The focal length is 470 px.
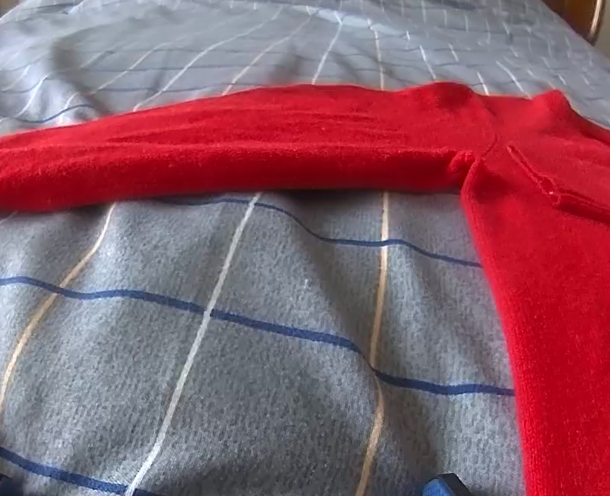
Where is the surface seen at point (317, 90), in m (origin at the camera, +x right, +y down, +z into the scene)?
(0.010, -0.093, 0.272)

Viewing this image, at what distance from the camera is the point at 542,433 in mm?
97

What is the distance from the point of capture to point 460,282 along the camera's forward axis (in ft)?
0.47

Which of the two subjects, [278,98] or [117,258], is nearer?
[117,258]

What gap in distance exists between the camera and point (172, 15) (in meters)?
0.65

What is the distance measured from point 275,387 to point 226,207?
0.243ft

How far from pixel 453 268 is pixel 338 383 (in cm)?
6.4

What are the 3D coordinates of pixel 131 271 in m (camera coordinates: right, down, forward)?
(-0.049, 0.006, 0.130)

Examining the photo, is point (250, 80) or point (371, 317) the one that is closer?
point (371, 317)

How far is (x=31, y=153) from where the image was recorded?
0.16 meters

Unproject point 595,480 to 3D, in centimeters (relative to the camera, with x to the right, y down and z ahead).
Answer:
(7.1, 4.9, 8.7)

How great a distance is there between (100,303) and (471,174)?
0.484 ft

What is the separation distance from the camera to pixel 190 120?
222 mm

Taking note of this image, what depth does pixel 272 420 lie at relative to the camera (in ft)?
0.32

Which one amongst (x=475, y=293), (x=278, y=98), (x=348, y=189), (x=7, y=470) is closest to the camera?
(x=7, y=470)

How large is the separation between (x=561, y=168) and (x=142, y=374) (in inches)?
9.15

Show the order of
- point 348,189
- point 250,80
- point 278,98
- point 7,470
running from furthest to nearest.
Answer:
point 250,80 → point 278,98 → point 348,189 → point 7,470

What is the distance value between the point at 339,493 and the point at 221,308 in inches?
2.26

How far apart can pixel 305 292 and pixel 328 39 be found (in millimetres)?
424

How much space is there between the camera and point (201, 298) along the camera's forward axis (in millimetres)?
124

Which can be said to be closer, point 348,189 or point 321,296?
point 321,296

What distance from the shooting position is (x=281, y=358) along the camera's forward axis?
111 mm

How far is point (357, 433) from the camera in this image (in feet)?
0.32
